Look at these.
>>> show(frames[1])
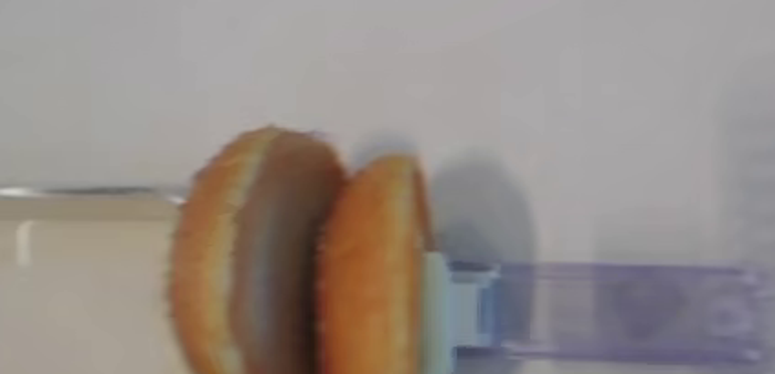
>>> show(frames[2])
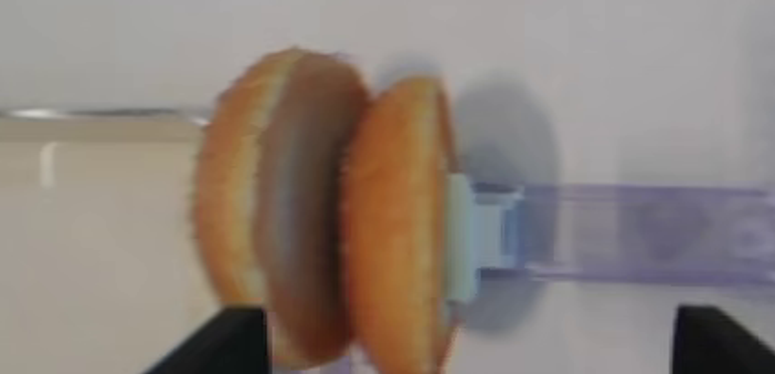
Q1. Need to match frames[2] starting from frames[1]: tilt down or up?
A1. down

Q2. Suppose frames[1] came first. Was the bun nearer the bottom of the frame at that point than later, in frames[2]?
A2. yes

